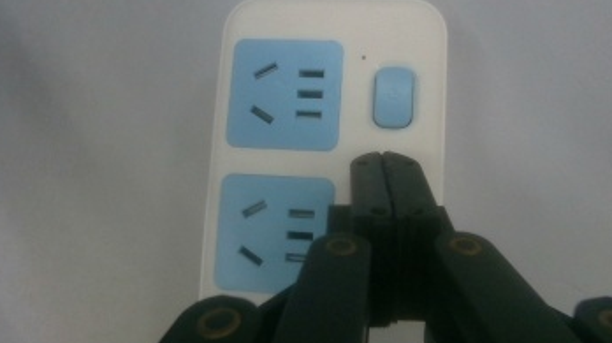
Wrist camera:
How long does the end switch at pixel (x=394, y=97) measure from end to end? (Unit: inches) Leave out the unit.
0.7

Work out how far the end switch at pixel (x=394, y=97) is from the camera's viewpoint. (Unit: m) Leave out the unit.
0.111

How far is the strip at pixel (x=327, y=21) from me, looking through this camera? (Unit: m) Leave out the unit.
0.117

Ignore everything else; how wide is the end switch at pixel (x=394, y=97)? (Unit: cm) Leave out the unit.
1.2

